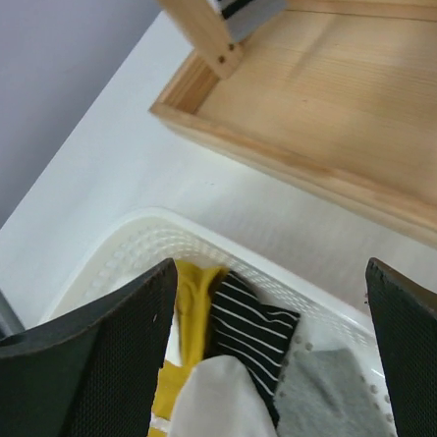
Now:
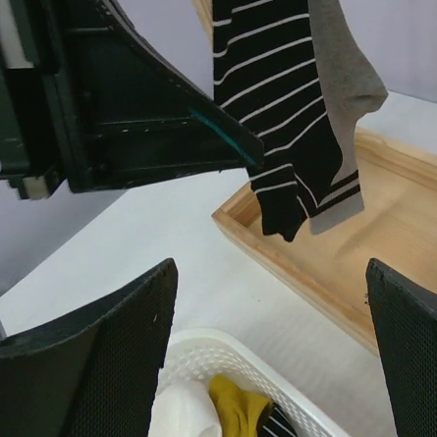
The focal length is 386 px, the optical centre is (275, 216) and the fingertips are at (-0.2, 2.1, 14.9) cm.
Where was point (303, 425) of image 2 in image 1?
[266, 287]
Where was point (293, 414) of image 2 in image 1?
[253, 279]
